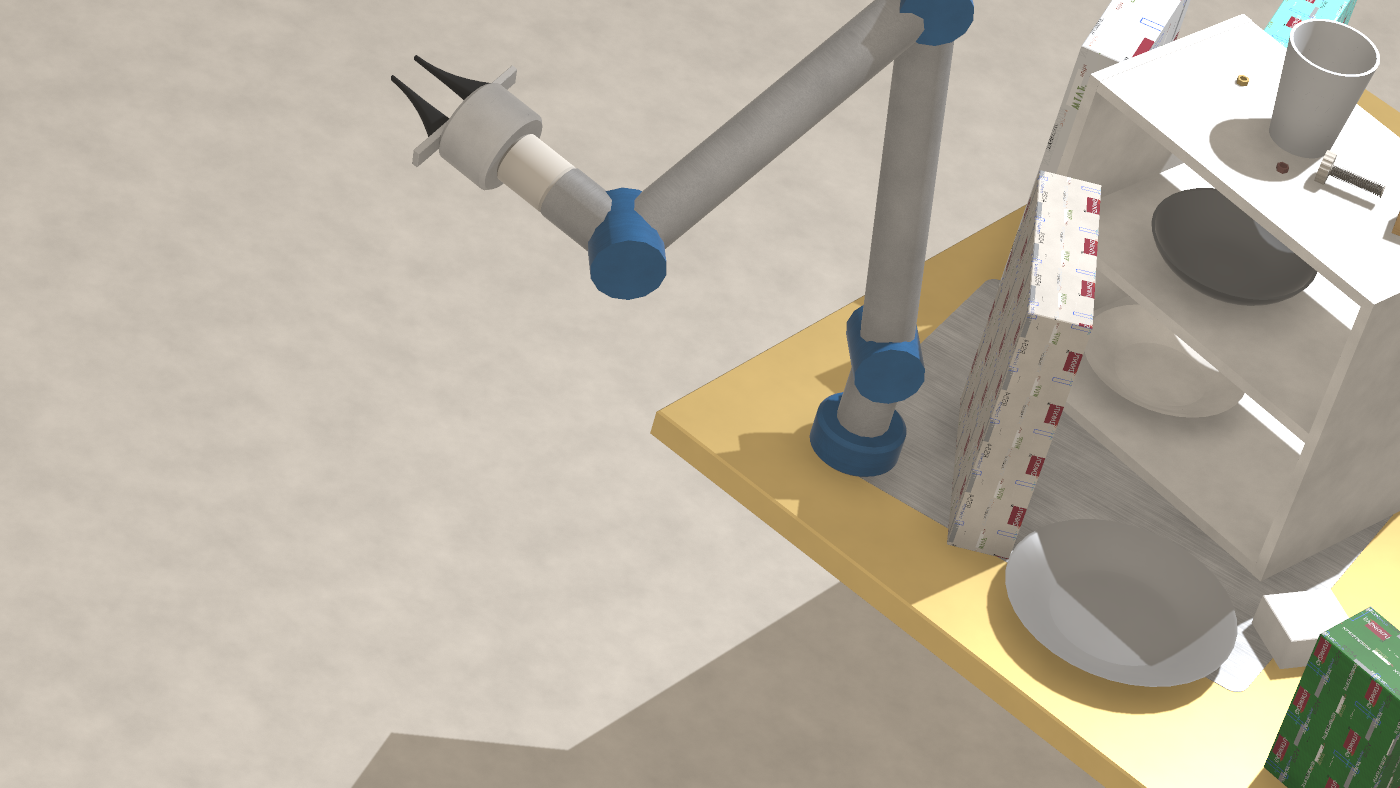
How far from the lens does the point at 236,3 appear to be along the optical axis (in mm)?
5948

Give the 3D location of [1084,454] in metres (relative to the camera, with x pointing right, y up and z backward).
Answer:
(0.342, -0.054, -4.353)

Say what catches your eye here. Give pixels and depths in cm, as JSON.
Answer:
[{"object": "bowl", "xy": [1226, 250], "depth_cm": 434.3}, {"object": "cup", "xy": [1320, 85], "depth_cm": 415.3}]

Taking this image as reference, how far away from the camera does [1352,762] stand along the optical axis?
4.016 m

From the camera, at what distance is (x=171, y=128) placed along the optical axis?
5734 millimetres

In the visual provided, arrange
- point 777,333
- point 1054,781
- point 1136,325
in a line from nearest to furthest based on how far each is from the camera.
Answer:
point 1136,325 < point 1054,781 < point 777,333

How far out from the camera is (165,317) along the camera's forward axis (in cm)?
547.5

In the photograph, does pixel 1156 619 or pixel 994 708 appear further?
pixel 994 708

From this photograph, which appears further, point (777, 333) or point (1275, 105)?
point (777, 333)

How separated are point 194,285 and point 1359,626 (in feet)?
6.252

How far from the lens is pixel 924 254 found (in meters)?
4.133

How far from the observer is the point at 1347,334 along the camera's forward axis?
4.296 metres

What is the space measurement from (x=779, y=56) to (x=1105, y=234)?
6.019ft

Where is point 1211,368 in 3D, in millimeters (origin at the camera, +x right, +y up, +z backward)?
(466, 23, -4458)

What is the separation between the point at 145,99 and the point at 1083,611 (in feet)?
6.347

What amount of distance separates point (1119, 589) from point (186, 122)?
1.875m

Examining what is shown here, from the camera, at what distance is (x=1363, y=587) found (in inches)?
169.38

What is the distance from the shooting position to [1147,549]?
167.22 inches
